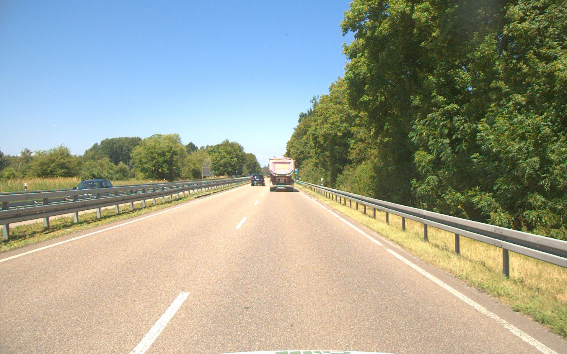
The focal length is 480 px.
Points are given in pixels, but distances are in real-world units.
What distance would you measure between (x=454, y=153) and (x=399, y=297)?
14014 mm

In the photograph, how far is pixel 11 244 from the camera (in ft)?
34.7

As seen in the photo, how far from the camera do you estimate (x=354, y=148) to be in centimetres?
4804

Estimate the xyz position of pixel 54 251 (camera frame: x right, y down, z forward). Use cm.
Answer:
(-473, 149, 966)

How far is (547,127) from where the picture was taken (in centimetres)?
1137

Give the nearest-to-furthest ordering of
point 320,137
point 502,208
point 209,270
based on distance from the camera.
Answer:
point 209,270
point 502,208
point 320,137

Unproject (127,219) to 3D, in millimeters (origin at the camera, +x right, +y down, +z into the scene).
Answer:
(-5664, 1529, 16775)

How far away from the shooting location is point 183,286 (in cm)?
662

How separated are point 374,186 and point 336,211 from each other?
34.4ft

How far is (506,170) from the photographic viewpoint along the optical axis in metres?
13.4

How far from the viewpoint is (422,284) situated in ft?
22.8

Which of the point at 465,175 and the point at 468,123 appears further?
the point at 468,123

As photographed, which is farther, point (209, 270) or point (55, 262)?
point (55, 262)

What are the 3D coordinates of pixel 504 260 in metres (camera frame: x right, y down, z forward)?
(4.01, 1.53, 8.83)

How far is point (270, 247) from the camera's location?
10.5 metres

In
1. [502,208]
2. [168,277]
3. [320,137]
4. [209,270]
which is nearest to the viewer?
[168,277]

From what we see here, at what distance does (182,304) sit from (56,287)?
6.81 ft

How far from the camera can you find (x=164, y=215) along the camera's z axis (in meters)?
18.6

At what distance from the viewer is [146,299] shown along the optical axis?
19.5 ft

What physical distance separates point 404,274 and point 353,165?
127 ft

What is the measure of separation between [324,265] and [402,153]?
16.4 meters

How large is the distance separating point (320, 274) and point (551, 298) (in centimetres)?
325

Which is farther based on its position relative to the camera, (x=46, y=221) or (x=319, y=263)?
(x=46, y=221)
